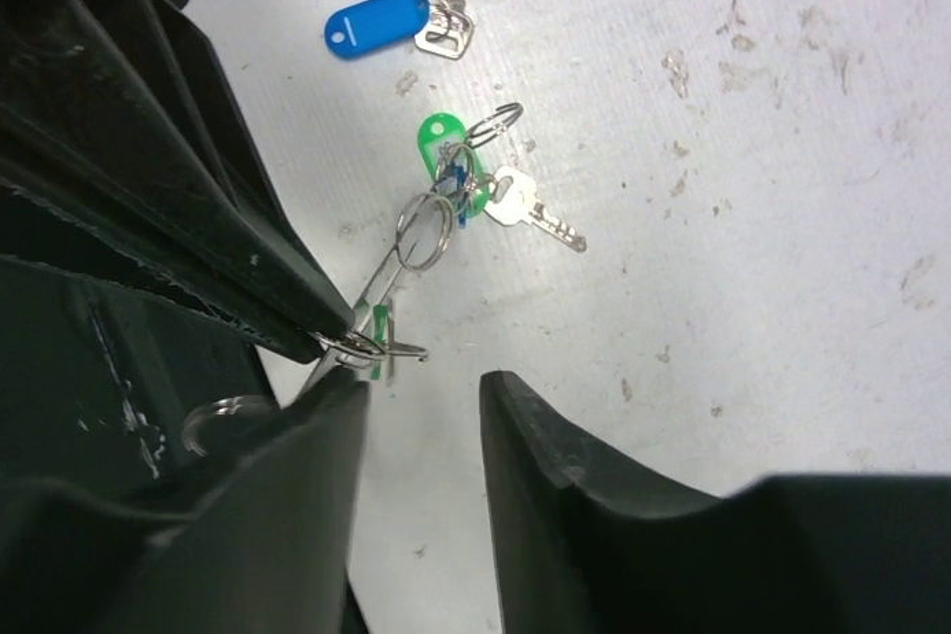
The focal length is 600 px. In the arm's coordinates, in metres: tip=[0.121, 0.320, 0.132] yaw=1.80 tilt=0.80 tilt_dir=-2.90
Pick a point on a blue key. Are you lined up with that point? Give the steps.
Blue key: pixel (386, 19)
Where the gripper would land if it went straight down: (429, 322)
Offset right in the image ≈ -0.018 m
Offset up in the image ≈ 0.135 m
Image right, in the arm's axes = (cos(yaw), sin(yaw)) = (cos(1.80), sin(1.80)) = (-0.227, 0.974)
Image up, in the arm's axes = (-sin(yaw), cos(yaw)) = (-0.974, -0.227)
Move = offset right × image right + offset up × image up = -0.018 × (-0.227, 0.974) + 0.135 × (-0.974, -0.227) = (-0.127, -0.048) m
Goal = tip + move = (0.121, 0.320) + (-0.127, -0.048) = (-0.006, 0.272) m
Length of the move = √((-0.127)² + (-0.048)²) = 0.136 m
Lined up (within 0.02 m)? 0.136 ≥ 0.02, so no
